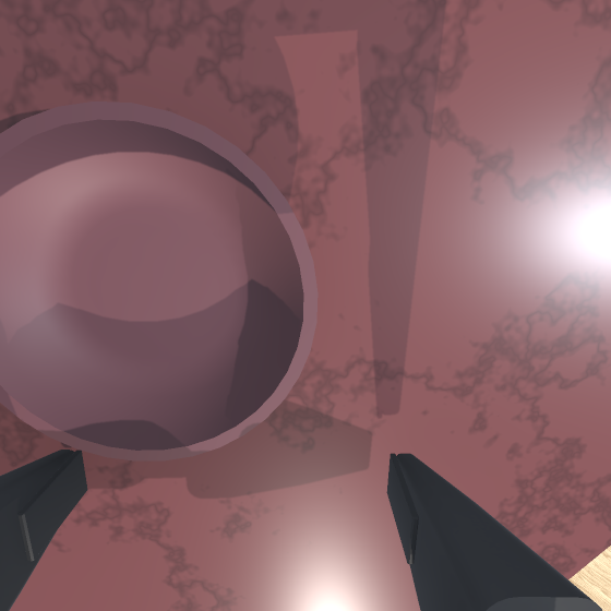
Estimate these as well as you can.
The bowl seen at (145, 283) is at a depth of 9.1 cm.
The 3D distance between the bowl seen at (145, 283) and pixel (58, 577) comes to 10.4 cm.
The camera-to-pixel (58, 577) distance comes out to 12.0 cm.
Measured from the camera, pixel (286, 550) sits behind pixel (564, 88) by 3.4 cm.
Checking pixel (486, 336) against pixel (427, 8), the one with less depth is pixel (427, 8).
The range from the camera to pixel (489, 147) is 9.1 cm.
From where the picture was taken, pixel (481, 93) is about 8.7 cm away.
